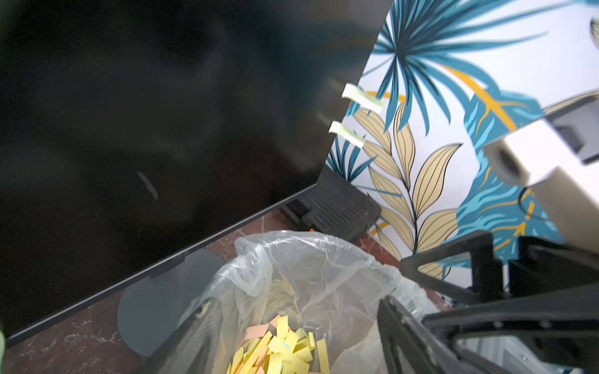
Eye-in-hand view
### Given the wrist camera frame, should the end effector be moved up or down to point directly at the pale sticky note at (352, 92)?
Up

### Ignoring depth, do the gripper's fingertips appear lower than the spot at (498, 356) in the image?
No

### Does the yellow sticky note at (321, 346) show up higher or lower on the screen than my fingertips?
Lower

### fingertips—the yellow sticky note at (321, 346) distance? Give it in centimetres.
Approximately 30.4 cm

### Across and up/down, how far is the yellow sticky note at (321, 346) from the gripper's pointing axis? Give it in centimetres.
Right by 3.6 cm, then down by 27.4 cm

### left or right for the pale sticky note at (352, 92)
Right

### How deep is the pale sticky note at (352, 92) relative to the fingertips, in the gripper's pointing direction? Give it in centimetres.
Approximately 31.5 cm

